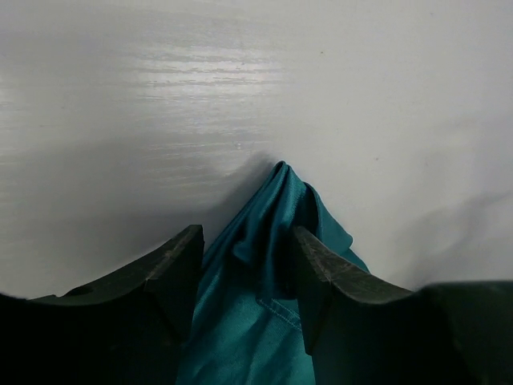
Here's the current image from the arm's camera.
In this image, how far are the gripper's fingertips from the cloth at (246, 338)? Roughly 7.7 cm.
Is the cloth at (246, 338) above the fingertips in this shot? No.
